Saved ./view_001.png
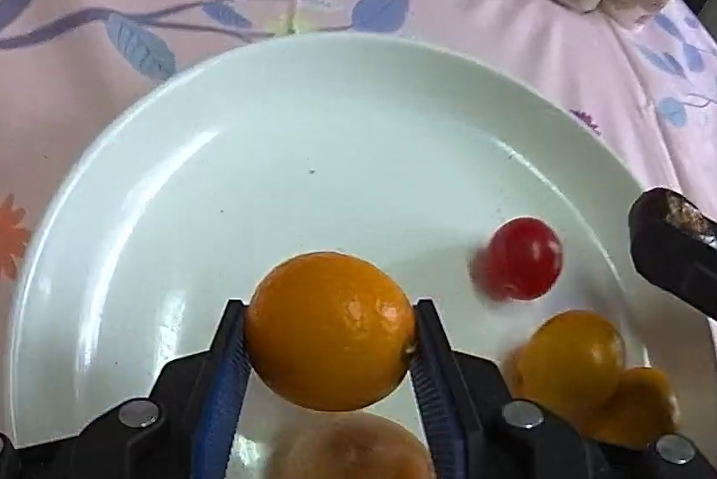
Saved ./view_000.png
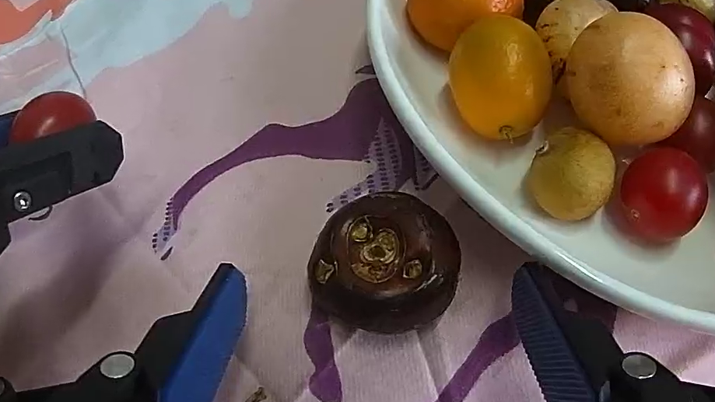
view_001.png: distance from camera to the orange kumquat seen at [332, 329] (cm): 10.0
